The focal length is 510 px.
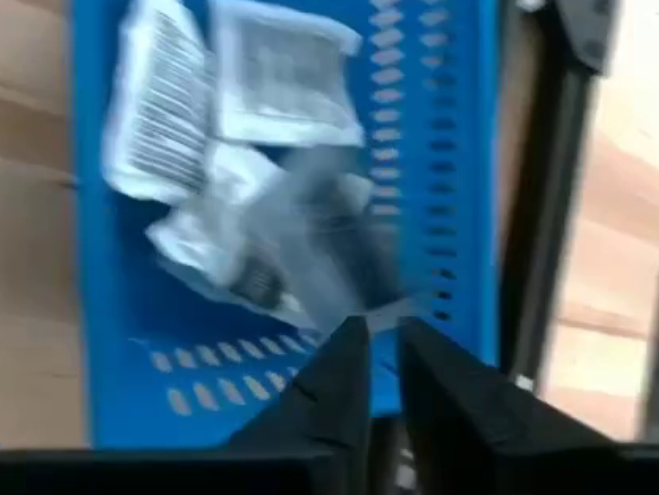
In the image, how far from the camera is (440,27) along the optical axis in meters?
0.169

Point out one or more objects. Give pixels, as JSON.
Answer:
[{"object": "blue bin", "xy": [283, 200]}]

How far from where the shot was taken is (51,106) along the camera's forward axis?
153 millimetres

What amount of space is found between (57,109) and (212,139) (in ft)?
0.172

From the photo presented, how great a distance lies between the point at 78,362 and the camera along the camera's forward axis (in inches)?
6.28

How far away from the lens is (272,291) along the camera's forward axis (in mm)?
149

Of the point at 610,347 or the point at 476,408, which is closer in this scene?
the point at 476,408

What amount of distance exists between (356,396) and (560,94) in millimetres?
212

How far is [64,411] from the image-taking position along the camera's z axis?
15.8 cm

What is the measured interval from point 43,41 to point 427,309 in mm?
142

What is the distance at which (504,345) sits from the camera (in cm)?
22.5

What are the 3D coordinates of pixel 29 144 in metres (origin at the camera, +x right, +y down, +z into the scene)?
(-0.088, -0.030, 0.151)

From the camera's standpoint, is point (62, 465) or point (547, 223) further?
point (547, 223)

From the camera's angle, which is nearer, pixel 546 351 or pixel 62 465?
pixel 62 465

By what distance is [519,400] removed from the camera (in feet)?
0.222

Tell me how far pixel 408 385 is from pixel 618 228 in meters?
0.244

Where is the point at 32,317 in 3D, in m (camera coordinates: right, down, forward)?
(-0.088, 0.021, 0.153)

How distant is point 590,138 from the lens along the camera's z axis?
10.36 inches
